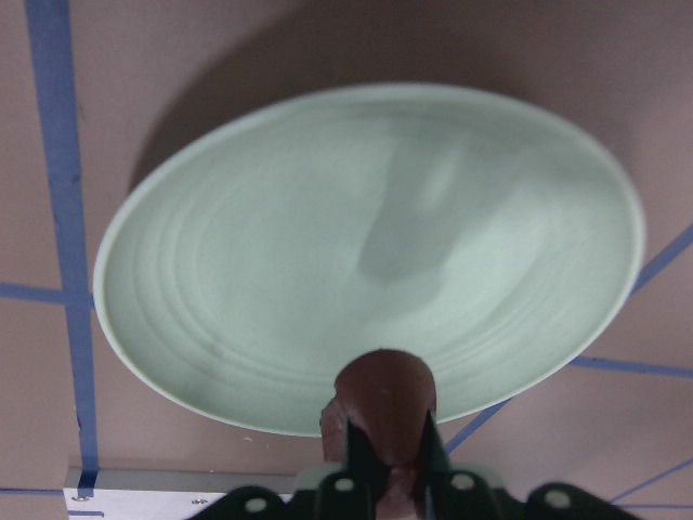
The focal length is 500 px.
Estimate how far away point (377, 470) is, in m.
0.125
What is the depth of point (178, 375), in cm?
21.8
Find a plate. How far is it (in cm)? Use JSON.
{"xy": [446, 224], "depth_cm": 18.7}
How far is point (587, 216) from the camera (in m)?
0.177
